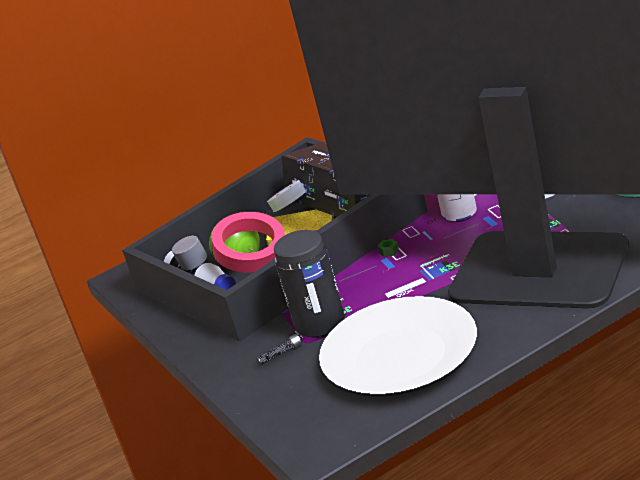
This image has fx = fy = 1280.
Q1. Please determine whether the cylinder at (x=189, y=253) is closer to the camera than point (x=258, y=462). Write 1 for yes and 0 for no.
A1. 1

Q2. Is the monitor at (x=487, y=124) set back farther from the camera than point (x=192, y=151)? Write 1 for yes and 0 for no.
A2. 0

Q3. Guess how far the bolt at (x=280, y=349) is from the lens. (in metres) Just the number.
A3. 1.70

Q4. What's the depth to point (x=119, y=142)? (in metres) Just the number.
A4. 2.17

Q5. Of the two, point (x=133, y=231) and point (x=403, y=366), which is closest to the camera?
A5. point (x=403, y=366)

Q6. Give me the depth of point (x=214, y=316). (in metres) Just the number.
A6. 1.78

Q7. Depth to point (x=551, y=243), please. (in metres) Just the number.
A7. 1.69

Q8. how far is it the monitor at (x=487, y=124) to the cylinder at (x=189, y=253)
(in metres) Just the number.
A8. 0.50

